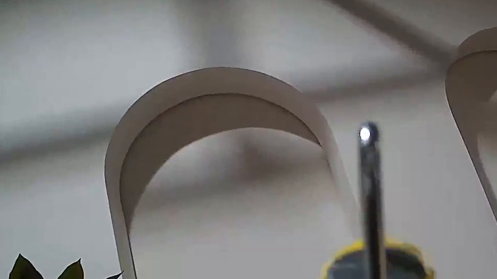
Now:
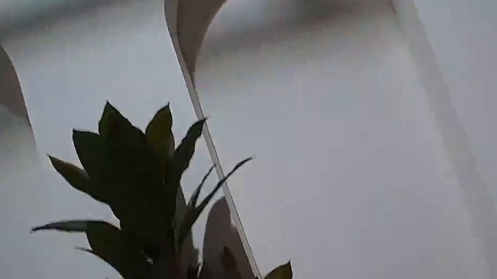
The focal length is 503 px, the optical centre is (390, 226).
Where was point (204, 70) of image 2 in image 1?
[141, 221]
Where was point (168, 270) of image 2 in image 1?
out of view
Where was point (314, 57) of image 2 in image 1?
[250, 213]
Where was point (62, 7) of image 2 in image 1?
[9, 153]
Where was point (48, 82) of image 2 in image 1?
out of view
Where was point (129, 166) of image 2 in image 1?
out of view
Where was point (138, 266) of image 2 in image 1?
out of view
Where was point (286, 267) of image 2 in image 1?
out of view
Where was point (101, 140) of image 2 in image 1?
out of view
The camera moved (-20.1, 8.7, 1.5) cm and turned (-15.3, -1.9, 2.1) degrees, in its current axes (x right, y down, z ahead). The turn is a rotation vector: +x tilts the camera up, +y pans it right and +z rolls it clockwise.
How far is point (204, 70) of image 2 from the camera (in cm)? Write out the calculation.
Match in image 1: (141, 221)
Lens distortion: too large to triangulate
Depth by eye ≈ 172.8 cm
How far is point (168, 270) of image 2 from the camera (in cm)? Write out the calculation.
Match in image 1: out of view, so can't triangulate
Depth by eye ≈ 126.8 cm
